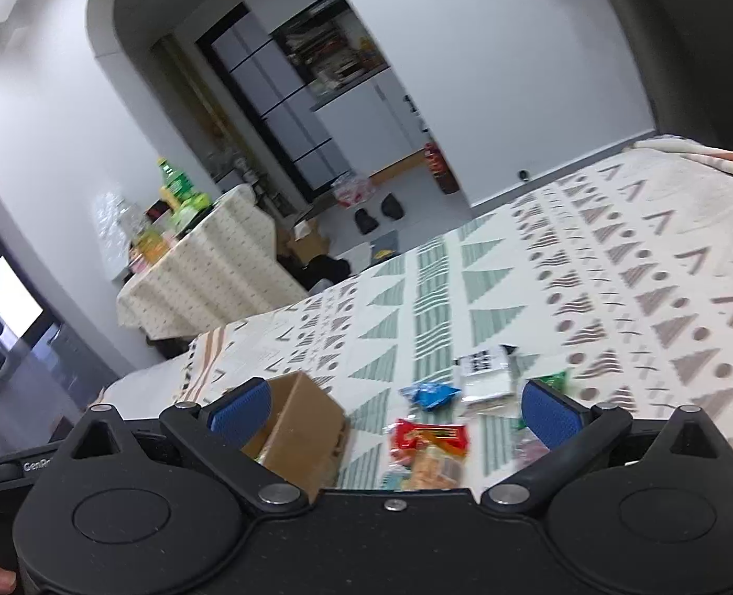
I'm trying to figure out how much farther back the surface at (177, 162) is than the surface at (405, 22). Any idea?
~0.57 meters.
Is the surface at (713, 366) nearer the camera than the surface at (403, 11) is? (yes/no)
Yes.
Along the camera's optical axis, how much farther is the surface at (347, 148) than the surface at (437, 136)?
~1.29 meters.
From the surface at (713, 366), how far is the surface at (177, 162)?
~2.11 meters.
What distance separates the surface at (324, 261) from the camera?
~1.87 meters.
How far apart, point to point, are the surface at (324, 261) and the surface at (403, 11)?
~1.18 meters.
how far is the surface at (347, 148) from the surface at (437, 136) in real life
~1.43 meters.
